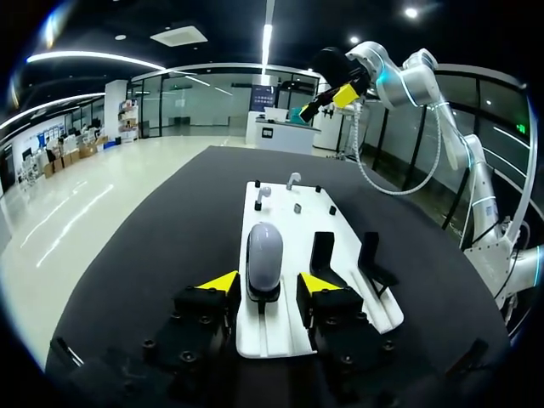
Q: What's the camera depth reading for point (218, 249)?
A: 7.6 inches.
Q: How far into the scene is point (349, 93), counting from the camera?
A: 8.1 inches.
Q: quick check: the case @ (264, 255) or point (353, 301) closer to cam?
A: Point (353, 301).
